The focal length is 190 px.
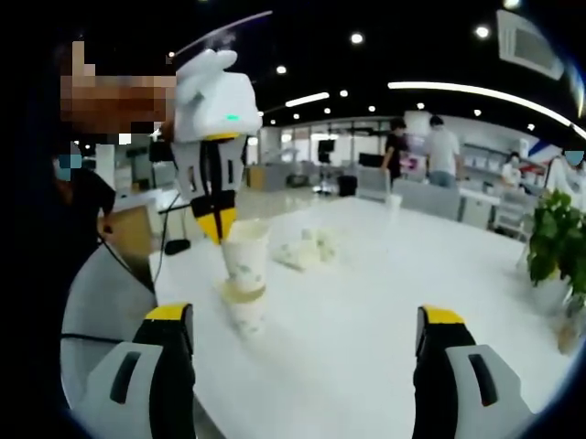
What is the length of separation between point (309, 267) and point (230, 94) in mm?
437

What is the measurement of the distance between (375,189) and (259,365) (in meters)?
2.24

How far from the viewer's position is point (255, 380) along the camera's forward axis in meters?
0.20

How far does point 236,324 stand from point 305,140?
6134 millimetres

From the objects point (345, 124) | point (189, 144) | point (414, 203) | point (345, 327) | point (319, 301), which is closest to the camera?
point (189, 144)

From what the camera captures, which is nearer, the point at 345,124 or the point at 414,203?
the point at 414,203

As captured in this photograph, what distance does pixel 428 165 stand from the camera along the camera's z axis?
6.669 feet

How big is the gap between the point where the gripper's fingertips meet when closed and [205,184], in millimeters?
163

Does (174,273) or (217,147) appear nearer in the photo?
(217,147)

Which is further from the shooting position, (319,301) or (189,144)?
(319,301)

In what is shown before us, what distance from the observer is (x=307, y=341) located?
270mm

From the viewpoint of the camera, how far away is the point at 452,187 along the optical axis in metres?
1.83

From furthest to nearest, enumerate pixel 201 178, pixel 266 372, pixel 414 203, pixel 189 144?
pixel 414 203
pixel 266 372
pixel 201 178
pixel 189 144

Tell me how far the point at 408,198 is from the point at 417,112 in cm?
450.3

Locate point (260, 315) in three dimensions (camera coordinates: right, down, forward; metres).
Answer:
(-0.064, 0.142, 0.268)

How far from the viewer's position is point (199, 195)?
0.18m

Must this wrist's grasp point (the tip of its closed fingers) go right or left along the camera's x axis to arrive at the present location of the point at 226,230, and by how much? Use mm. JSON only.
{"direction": "left", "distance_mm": 103}

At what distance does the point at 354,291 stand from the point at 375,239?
311 mm

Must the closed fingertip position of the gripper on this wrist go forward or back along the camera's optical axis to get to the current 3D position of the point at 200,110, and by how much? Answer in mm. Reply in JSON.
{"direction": "back", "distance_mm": 22}

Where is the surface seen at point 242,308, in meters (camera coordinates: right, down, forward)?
(-0.085, 0.122, 0.245)

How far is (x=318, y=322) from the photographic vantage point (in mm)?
311

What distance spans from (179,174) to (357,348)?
0.34 m

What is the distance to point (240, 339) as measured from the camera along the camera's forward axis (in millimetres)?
265

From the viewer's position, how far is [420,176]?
8.597 ft

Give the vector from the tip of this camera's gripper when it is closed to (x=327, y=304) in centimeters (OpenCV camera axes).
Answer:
(3.8, 10.6, 23.0)

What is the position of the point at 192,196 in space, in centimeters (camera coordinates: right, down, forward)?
(-11.5, -2.8, 17.9)

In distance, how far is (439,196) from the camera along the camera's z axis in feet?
3.01
